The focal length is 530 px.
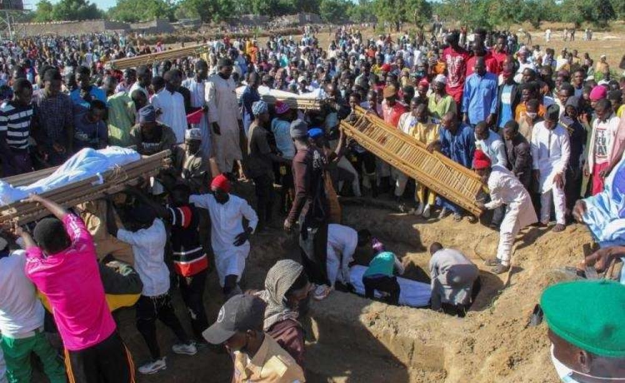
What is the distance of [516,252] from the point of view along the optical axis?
675 cm

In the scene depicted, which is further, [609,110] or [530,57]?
[530,57]

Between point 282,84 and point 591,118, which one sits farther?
point 282,84

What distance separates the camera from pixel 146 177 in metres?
5.29

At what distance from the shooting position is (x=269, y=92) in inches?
323

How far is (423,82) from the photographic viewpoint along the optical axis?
9703mm

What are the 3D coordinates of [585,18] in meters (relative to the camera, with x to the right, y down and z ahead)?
(24.13, -15.31, 46.59)

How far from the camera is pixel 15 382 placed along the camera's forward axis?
4.50 meters

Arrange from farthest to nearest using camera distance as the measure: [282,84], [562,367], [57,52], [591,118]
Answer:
[57,52], [282,84], [591,118], [562,367]

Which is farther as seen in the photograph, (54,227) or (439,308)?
(439,308)

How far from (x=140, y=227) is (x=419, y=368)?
10.3 feet

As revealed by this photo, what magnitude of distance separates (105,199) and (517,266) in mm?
4894

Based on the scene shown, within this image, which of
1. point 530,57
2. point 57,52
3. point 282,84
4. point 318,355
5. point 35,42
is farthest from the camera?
point 35,42

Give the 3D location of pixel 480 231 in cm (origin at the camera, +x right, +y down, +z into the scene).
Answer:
(232, 55, 728)

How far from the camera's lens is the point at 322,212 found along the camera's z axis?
6.05 meters

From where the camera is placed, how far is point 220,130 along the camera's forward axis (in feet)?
25.6

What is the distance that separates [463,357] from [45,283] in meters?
3.64

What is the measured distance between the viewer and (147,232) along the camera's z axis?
4840 mm

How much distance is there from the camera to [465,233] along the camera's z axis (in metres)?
7.35

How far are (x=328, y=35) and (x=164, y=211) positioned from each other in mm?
47118

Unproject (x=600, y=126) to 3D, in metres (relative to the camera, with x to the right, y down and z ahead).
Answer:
(3.52, -0.79, 6.43)

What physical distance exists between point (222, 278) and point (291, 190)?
2.06m

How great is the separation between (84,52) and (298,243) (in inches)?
864
